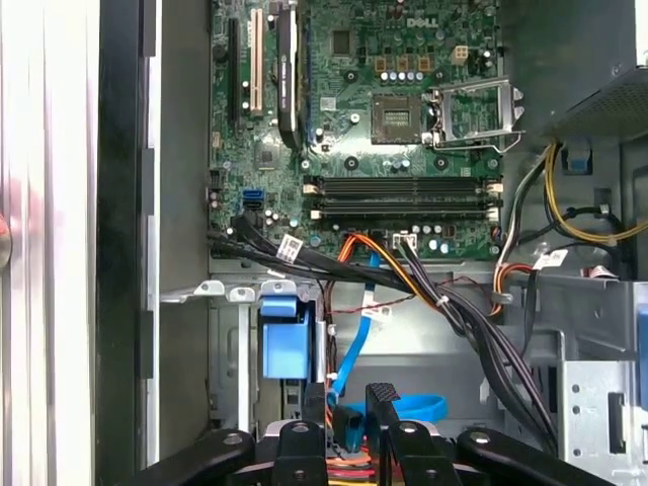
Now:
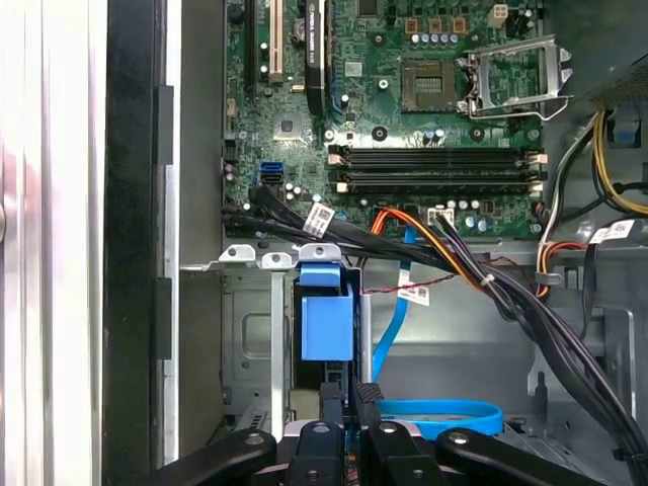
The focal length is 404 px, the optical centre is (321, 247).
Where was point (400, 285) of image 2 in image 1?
[364, 305]
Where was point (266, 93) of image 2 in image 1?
[248, 126]
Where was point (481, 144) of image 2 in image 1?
[445, 173]
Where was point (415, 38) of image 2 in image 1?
[384, 76]
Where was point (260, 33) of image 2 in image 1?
[242, 72]
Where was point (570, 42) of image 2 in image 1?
[525, 80]
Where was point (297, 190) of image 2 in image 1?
[275, 216]
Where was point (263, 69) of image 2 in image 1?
[245, 105]
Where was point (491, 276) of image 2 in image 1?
[445, 298]
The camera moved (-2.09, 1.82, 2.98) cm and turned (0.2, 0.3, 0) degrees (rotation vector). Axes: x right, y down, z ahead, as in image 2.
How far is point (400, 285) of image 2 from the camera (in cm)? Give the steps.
In image 1: (364, 305)
Lens distortion: small
Without the rotation = (364, 305) rotated by (-0.2, -0.3, 0) degrees = (362, 306)
Disparity in x = 362 - 400 = -38 px
Pixels from centre = 362 - 321 = 41 px
Depth = (focal length * move right - pixels from centre * move ahead) / disparity = (404 * (-2.09) - 41 * 2.98) / (-38) = (-844.36 - 122.18) / (-38) = -966.54 / (-38) = 25.4 cm
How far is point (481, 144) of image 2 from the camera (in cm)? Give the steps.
In image 1: (445, 173)
Lens distortion: small
Without the rotation = (445, 173) rotated by (-0.2, -0.3, 0) degrees = (443, 175)
Disparity in x = 443 - 481 = -38 px
Pixels from centre = 443 - 321 = 122 px
Depth = (focal length * move right - pixels from centre * move ahead) / disparity = (404 * (-2.09) - 122 * 2.98) / (-38) = (-844.36 - 363.56) / (-38) = -1207.92 / (-38) = 31.8 cm
